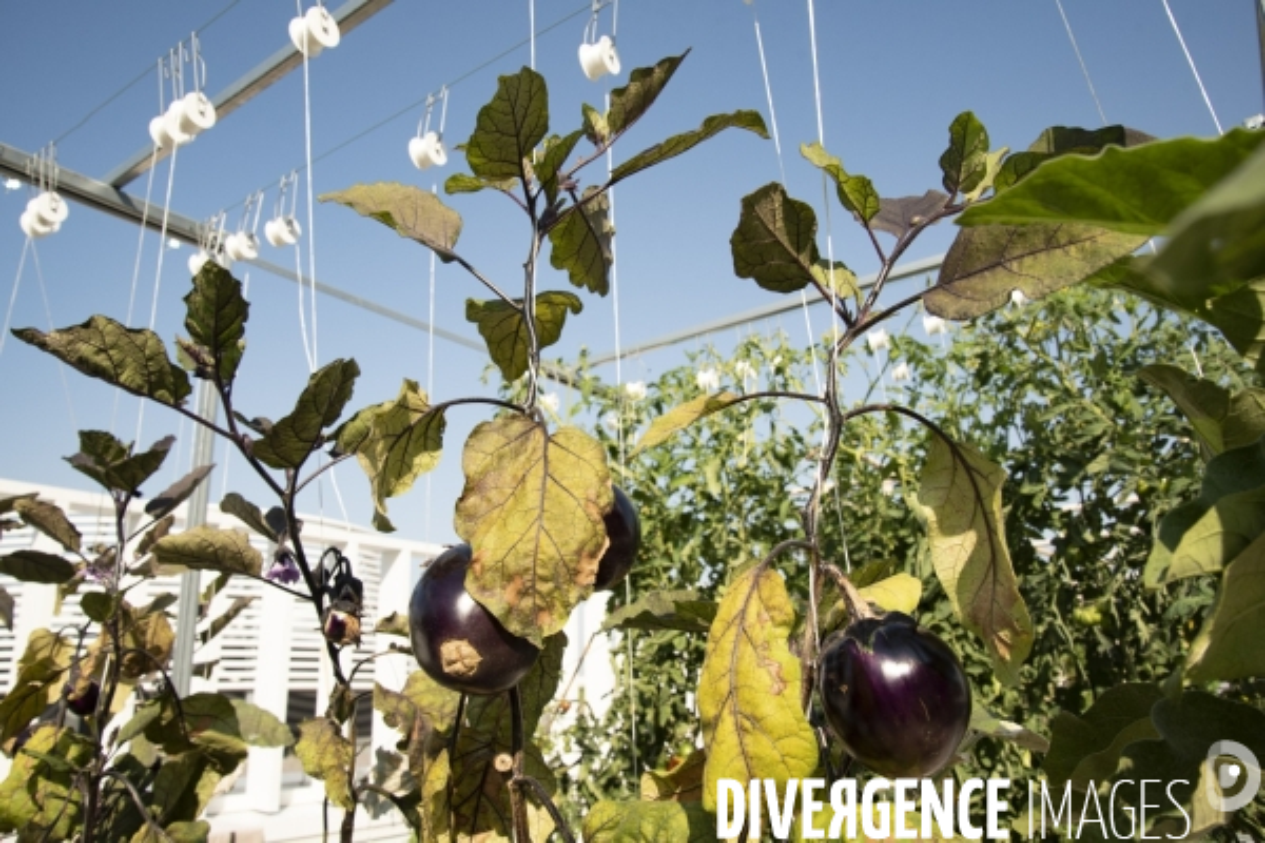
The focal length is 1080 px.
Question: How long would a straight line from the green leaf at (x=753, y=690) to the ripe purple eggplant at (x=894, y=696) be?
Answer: around 0.089 m

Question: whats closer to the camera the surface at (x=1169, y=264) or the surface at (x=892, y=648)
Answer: the surface at (x=1169, y=264)

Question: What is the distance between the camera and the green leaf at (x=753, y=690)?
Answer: around 0.697 m

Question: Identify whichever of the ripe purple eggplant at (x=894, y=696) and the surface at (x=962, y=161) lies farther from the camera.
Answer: the surface at (x=962, y=161)

